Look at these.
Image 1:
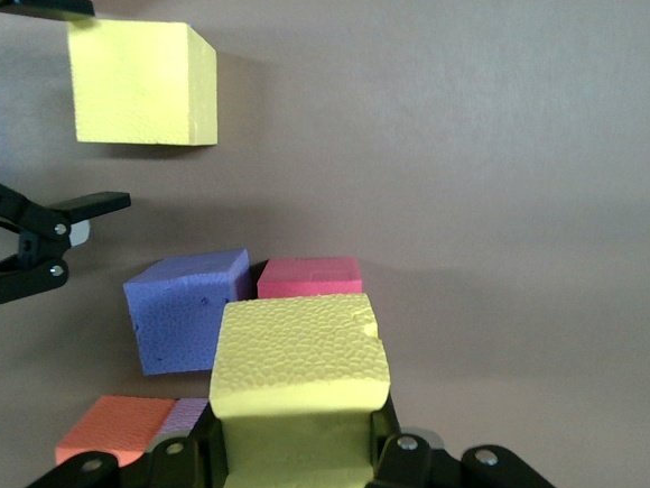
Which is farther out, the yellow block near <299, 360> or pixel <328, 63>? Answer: Pixel <328, 63>.
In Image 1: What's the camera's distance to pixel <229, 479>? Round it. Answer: 5 inches.
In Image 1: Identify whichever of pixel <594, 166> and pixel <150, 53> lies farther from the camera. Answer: Pixel <594, 166>.
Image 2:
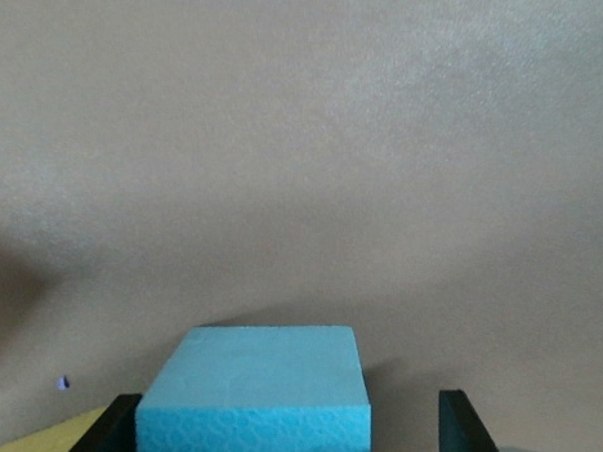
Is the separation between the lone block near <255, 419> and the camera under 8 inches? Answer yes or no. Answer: Yes.
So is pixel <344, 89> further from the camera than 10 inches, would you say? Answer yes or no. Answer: No.
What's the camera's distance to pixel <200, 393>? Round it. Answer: 5 inches.
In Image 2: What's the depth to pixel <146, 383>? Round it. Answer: 7 inches.
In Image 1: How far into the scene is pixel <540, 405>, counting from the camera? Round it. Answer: 13 inches.
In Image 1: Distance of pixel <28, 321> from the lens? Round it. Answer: 12 inches.
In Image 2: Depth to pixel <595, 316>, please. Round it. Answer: 7 inches.
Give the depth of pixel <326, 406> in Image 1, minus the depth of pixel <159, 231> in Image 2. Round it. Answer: -2 inches.
